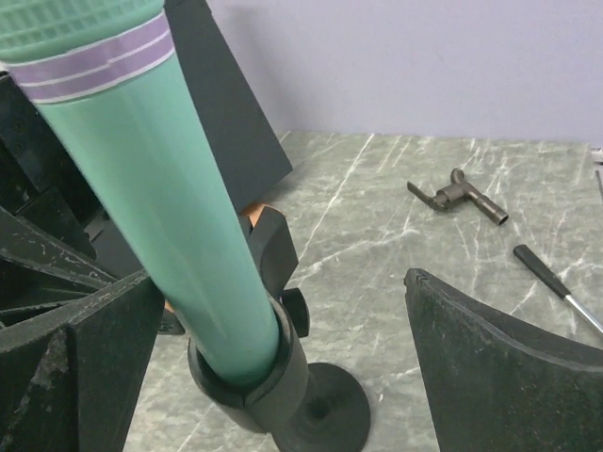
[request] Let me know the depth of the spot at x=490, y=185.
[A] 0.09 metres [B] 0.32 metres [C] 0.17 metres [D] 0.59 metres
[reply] D
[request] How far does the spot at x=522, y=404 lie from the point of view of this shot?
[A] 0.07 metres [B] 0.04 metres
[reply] A
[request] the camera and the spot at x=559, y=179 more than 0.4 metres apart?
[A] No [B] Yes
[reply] B
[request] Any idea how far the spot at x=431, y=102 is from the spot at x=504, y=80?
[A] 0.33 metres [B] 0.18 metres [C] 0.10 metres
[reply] C
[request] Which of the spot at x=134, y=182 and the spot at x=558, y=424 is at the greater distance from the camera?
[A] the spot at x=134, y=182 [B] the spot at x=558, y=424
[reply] A
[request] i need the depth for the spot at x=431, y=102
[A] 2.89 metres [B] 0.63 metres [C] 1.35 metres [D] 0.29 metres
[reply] B
